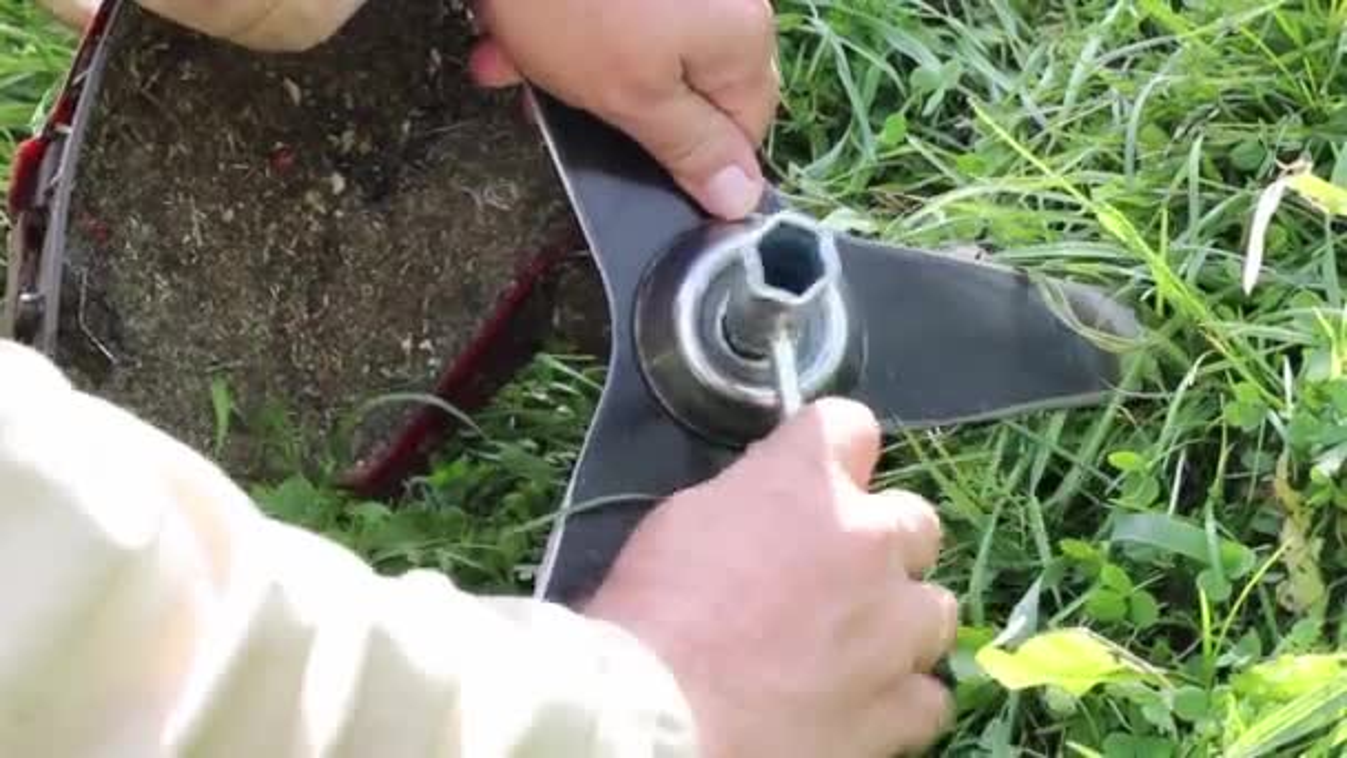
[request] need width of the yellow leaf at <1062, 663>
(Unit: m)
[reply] 0.02 metres wide.
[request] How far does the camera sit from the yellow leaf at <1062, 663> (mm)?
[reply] 1241 millimetres, roughly.
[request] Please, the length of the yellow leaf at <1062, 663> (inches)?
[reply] My estimate is 2 inches.
